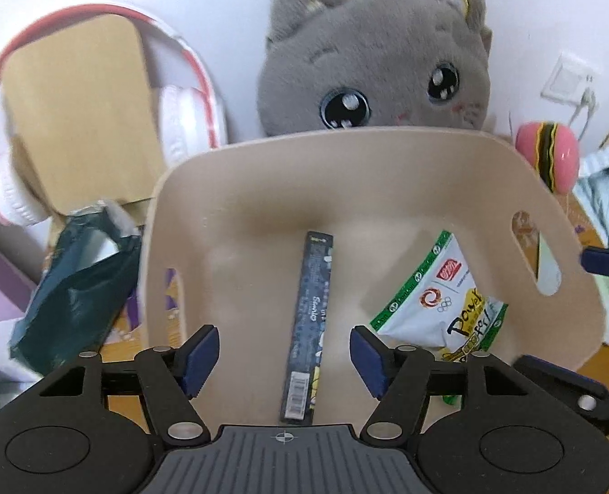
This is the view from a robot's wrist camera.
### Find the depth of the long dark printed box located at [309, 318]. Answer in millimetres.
256 millimetres

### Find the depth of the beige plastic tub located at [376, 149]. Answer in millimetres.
250 millimetres

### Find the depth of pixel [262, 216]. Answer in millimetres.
280 millimetres

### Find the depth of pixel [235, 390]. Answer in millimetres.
242 millimetres

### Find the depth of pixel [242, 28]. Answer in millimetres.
254 millimetres

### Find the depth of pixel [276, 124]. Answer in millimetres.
284 millimetres

